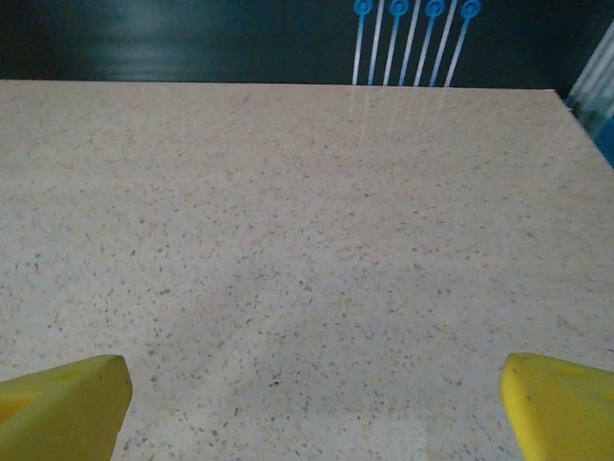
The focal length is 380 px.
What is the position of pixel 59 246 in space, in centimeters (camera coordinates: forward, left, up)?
(29.0, 19.4, -0.9)

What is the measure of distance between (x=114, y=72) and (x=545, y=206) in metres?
0.481

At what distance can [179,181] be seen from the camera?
33.8 centimetres

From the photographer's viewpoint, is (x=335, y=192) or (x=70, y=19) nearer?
(x=335, y=192)

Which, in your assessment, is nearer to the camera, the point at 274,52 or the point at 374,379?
the point at 374,379

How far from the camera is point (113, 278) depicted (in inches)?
10.72

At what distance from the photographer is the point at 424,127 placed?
0.396 meters

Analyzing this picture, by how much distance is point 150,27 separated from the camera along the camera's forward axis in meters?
0.400

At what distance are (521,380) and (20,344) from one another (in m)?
0.283

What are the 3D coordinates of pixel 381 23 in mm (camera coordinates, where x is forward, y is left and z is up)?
(397, -78, 224)

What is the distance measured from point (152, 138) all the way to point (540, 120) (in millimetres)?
416

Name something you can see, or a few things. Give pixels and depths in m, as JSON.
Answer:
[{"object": "table", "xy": [307, 192], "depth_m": 0.331}]

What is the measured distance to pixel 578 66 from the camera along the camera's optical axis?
1.407 ft

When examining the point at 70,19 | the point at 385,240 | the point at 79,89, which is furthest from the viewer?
the point at 79,89

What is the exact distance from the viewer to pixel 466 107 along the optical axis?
423 mm

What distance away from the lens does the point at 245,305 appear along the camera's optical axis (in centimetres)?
26.0

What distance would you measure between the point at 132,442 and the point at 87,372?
162mm

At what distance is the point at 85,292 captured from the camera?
0.264 metres
